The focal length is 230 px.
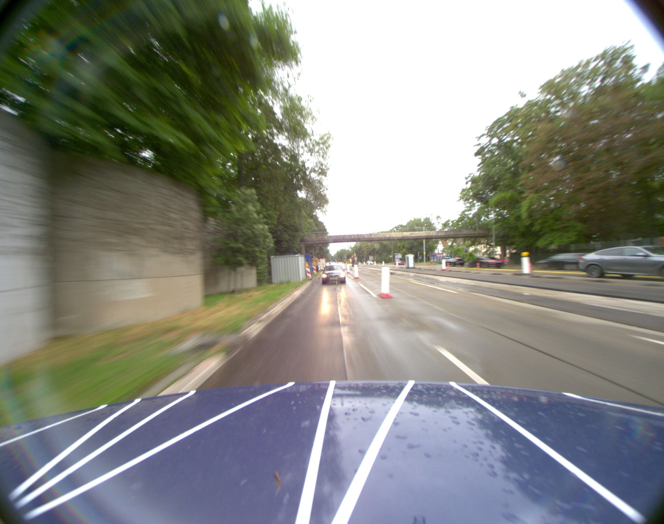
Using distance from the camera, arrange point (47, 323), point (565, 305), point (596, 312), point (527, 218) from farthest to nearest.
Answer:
point (527, 218), point (565, 305), point (596, 312), point (47, 323)

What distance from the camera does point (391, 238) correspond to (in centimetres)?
3599

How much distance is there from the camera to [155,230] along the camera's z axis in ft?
21.6

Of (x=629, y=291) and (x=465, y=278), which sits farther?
(x=465, y=278)

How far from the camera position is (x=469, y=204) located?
2032 inches

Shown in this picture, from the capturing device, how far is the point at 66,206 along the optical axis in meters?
5.36

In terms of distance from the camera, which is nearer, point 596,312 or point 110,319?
point 110,319

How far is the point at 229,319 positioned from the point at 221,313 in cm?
125

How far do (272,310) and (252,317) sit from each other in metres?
0.93

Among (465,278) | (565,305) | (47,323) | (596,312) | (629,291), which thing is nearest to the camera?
(47,323)

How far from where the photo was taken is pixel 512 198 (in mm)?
29659

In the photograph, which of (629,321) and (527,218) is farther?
(527,218)

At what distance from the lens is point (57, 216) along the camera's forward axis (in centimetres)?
527

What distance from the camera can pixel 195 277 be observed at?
26.9 ft

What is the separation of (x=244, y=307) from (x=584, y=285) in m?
16.1

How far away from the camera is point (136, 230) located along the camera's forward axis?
245 inches

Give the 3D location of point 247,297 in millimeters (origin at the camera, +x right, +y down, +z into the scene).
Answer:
(-4413, 1675, 11919)

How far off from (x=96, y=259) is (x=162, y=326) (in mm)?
2282

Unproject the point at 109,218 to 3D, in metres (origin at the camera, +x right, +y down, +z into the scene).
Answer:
(-5.57, -1.15, 5.81)

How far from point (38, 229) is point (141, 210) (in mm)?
1882

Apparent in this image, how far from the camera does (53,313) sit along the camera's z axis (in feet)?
17.3

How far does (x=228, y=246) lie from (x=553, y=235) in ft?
113

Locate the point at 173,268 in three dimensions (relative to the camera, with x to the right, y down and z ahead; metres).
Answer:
(-4.88, 0.12, 7.12)
